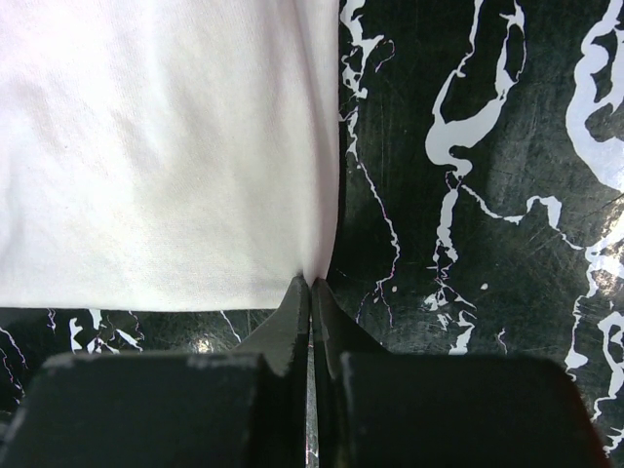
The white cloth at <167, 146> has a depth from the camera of 140 mm.
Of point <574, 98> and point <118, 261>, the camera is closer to point <574, 98>.
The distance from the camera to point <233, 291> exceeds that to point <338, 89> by 33 mm.
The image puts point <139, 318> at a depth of 185 mm.
